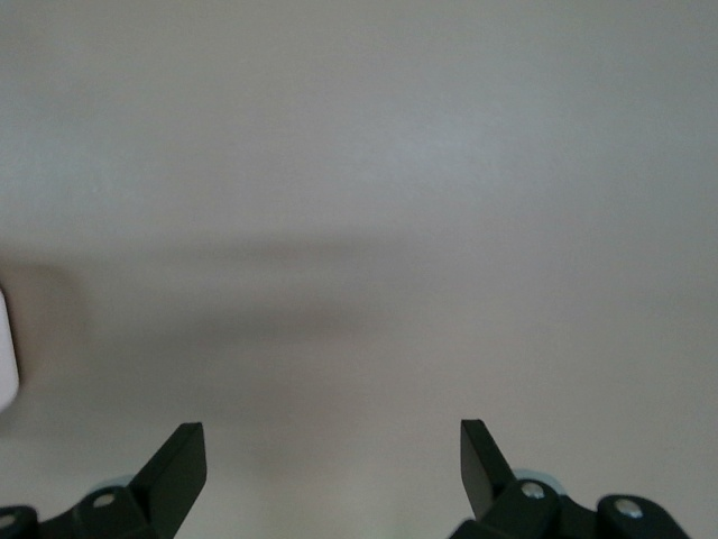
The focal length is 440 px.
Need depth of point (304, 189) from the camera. I'd say 54.3cm.
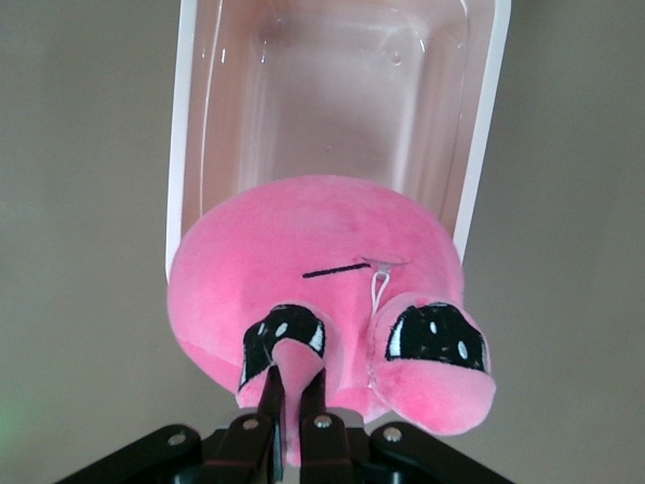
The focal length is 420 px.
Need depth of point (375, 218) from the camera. I'd say 22.6cm.
